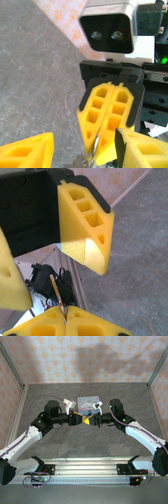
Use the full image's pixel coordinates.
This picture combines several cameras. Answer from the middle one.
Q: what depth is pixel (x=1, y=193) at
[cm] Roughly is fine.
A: About 11 cm from the camera.
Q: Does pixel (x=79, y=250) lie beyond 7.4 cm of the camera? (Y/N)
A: Y
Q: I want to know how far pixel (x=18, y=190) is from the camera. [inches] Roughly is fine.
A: It's 5 in away.
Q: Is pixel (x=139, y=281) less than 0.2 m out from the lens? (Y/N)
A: N
